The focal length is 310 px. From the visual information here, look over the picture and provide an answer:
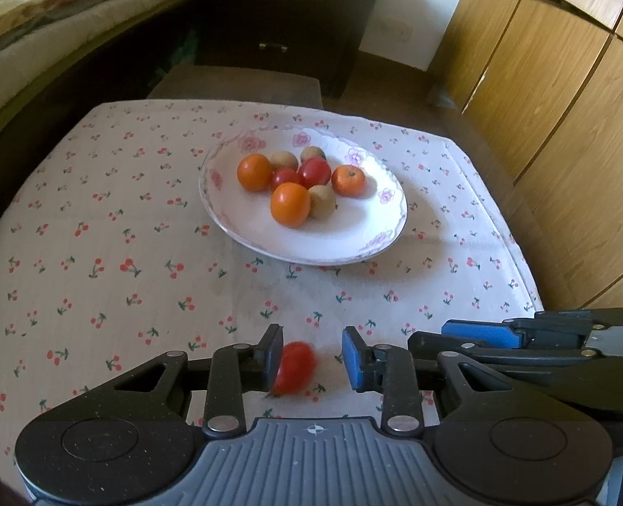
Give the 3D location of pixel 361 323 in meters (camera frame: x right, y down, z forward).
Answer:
(0.038, 0.053, 0.225)

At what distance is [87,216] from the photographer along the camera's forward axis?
0.720ft

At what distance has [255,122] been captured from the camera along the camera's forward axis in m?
0.36

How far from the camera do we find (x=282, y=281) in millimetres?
232

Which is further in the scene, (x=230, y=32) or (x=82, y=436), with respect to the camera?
(x=230, y=32)

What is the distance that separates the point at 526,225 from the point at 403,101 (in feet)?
2.54

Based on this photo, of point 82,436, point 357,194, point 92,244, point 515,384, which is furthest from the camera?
point 357,194

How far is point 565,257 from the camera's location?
55.6 centimetres

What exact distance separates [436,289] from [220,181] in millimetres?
216

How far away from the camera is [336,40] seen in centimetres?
81.9

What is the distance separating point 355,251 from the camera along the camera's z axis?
0.814 ft

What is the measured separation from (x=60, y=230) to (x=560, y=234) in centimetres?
92.2

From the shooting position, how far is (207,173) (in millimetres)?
242

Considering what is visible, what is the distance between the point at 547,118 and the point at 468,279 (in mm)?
711

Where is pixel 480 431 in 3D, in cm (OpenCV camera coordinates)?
(3.7, 3.9, 5.1)

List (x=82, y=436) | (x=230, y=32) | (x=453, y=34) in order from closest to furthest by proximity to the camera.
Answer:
(x=82, y=436) → (x=230, y=32) → (x=453, y=34)

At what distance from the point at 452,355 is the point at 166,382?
93 millimetres

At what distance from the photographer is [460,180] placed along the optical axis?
380mm

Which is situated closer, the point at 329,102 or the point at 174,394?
the point at 174,394

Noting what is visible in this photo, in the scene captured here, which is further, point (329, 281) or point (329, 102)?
point (329, 102)

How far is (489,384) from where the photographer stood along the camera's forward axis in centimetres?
7.4

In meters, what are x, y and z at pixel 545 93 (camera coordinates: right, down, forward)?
(0.655, -0.459, 0.581)

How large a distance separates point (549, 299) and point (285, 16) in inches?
43.61
